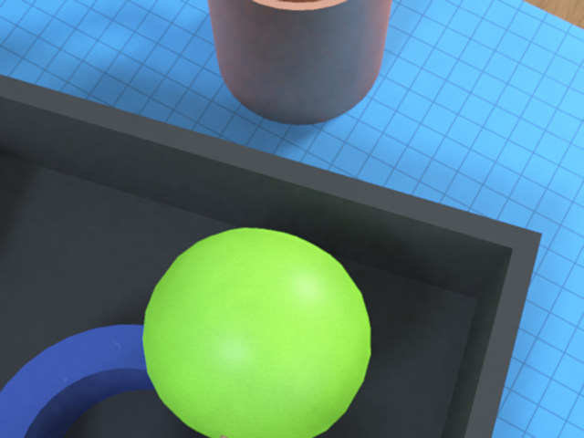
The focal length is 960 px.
If you stretched a string from pixel (46, 114) straight to pixel (93, 126), how long would it be? A rough figure will do.
Answer:
Looks like 2 cm.
Is distance camera to pixel (77, 90) smaller than 30 cm? Return a boolean.
Answer:
False
Looking at this photo, what's the depth of pixel (397, 343)? A rough figure will do.
Answer:
Looks like 40 cm.
